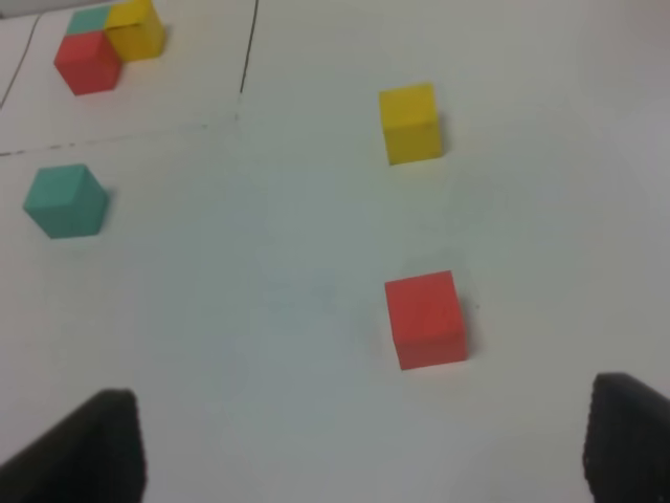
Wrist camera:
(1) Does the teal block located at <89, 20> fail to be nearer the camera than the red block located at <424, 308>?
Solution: yes
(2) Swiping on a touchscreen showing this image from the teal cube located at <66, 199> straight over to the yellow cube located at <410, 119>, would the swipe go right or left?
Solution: right
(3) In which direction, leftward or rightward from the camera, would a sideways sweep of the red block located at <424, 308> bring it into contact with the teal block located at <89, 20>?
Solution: leftward
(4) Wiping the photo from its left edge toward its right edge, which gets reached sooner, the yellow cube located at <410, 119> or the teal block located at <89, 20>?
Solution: the teal block
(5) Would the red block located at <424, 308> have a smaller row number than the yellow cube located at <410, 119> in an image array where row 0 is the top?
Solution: no
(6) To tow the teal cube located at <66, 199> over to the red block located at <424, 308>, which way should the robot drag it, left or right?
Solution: right
